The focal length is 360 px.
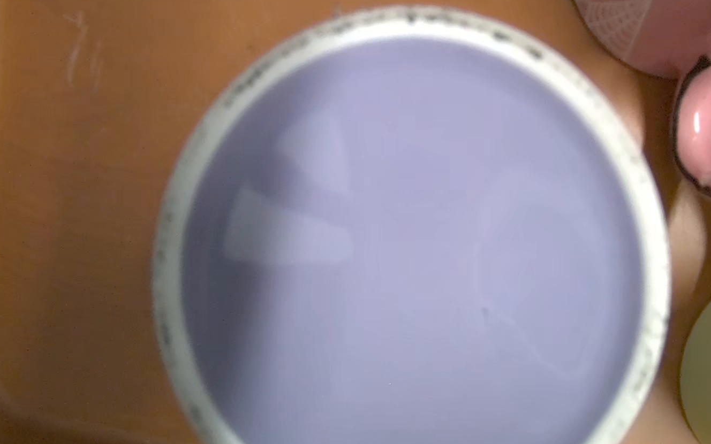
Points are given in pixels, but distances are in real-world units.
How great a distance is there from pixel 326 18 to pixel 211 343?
0.387ft

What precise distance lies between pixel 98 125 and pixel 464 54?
0.152 metres

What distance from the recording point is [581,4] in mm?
118

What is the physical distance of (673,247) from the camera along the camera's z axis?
0.117 metres

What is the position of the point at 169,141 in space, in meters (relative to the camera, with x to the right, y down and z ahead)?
(-0.067, -0.027, 0.150)

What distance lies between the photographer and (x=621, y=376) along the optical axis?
0.045 meters

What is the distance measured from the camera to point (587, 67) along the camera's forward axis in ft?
0.399

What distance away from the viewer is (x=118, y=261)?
15.5 cm

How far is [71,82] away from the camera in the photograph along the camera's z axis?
0.155 metres

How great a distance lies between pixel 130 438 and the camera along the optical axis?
157 millimetres

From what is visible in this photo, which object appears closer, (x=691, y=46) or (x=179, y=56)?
(x=691, y=46)

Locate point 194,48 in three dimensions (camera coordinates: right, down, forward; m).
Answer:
(-0.056, -0.057, 0.147)

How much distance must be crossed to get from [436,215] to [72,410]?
0.594ft

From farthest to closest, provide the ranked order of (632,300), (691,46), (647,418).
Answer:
(647,418) > (691,46) > (632,300)

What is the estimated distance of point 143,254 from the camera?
154 mm

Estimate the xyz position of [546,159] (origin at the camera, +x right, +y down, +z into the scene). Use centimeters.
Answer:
(2.7, -0.8, 4.7)

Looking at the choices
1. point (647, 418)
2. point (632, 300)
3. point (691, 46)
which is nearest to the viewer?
point (632, 300)

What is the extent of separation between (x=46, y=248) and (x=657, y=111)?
0.234m

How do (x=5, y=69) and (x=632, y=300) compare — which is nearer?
(x=632, y=300)

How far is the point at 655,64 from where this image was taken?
110mm

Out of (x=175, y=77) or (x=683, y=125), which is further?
(x=175, y=77)

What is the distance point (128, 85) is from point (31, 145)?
0.043m

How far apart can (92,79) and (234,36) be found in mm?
55
